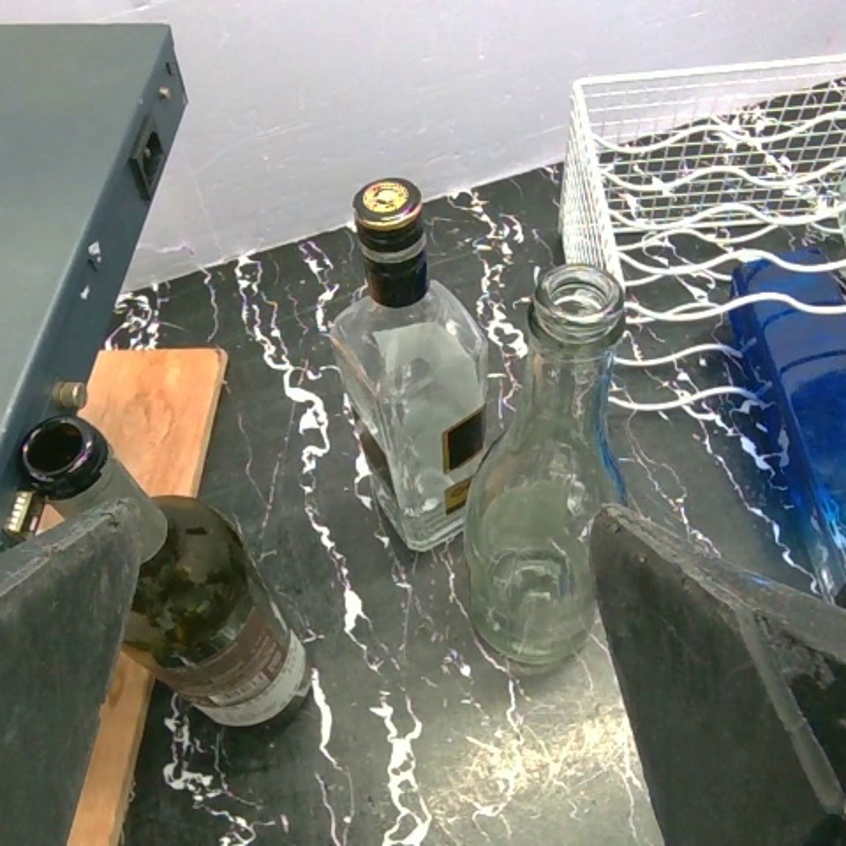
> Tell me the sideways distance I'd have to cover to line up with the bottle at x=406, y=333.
17 mm to the right.
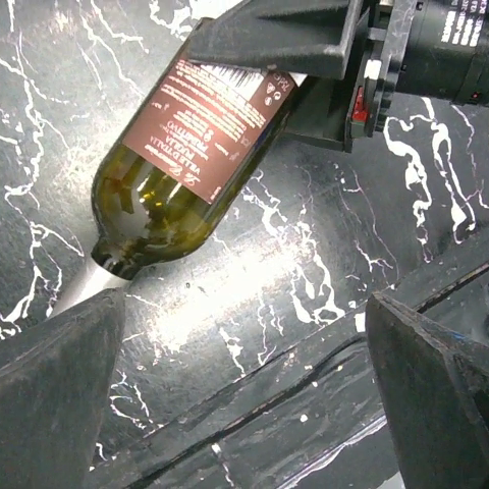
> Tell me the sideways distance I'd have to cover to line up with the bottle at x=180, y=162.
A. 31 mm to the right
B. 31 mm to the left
B
